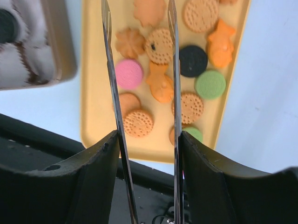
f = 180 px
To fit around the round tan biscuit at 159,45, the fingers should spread 3.9 centimeters.
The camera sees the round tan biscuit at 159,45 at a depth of 25.1 centimeters.
